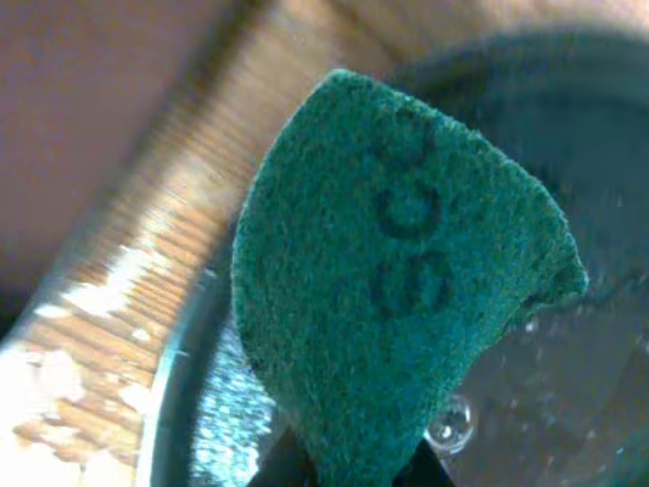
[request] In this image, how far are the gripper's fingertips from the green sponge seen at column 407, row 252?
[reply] ~4.4 centimeters
